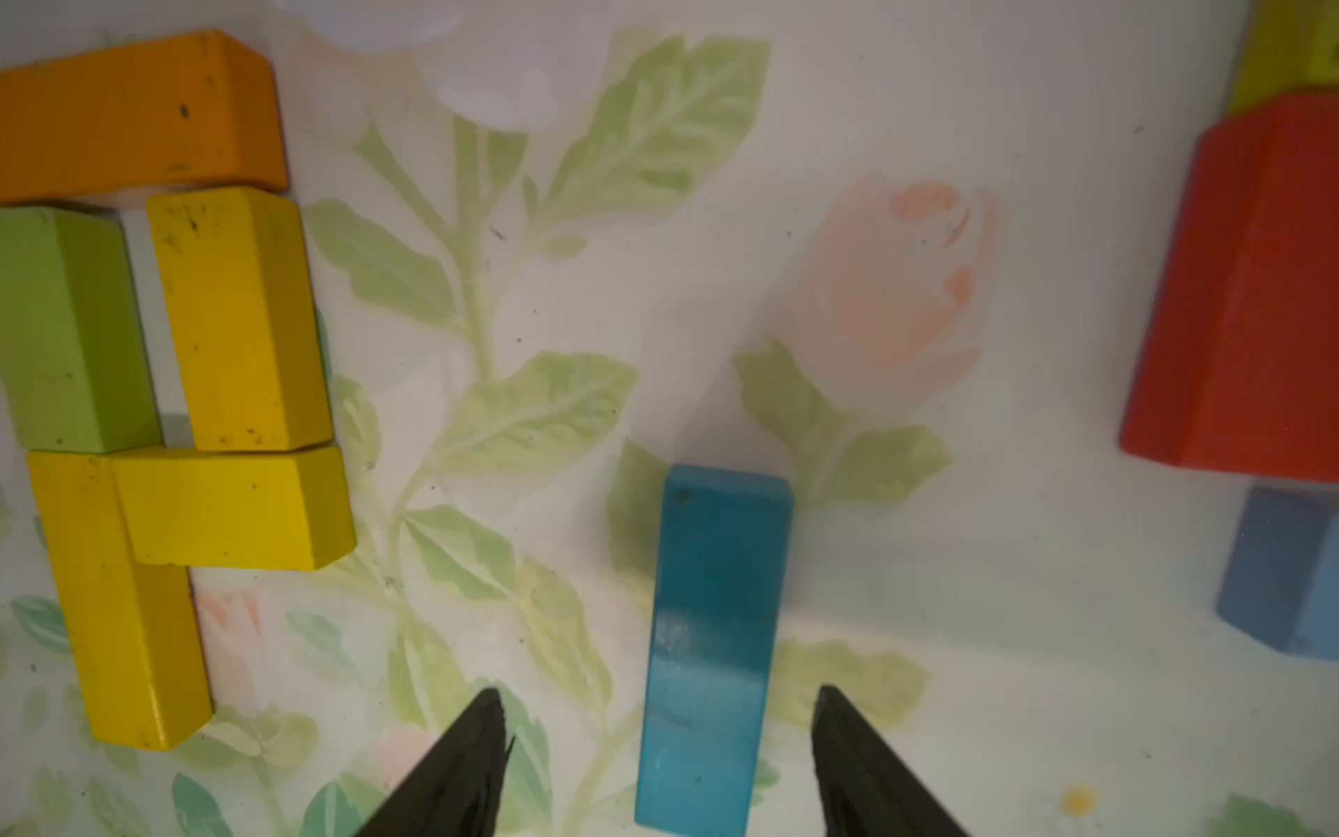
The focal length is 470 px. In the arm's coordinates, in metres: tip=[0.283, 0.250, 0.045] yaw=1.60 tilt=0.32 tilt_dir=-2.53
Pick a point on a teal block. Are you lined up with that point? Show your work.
Teal block: at (714, 637)
Spot straight below the gripper: (672, 651)
Error right in the image ≈ 0.009 m
Error up in the image ≈ 0.005 m
Image right, in the arm's axes = (cos(yaw), sin(yaw)) = (cos(1.60), sin(1.60)) = (-0.029, 1.000)
Image up, in the arm's axes = (-sin(yaw), cos(yaw)) = (-1.000, -0.029)
Move = error right × image right + error up × image up = 0.009 × (-0.029, 1.000) + 0.005 × (-1.000, -0.029) = (-0.005, 0.009) m
New position = tip + move = (0.283, 0.250) + (-0.005, 0.009) = (0.278, 0.259) m
Distance to move = √((-0.005)² + 0.009²) = 0.010 m
Lined up (within 0.02 m)? 0.010 < 0.02, so yes
